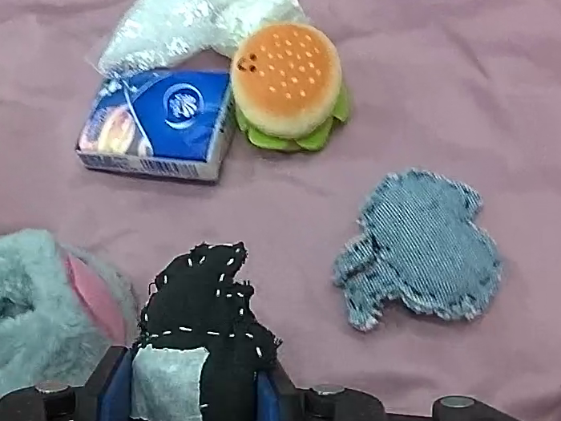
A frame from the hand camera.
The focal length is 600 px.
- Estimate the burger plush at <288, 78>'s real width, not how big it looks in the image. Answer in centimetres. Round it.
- 5 cm
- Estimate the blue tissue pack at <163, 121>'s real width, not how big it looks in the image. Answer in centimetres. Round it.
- 7 cm
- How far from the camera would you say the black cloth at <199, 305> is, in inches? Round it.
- 6 in
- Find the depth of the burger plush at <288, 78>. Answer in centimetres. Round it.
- 25 cm
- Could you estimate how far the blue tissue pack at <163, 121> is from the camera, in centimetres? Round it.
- 28 cm
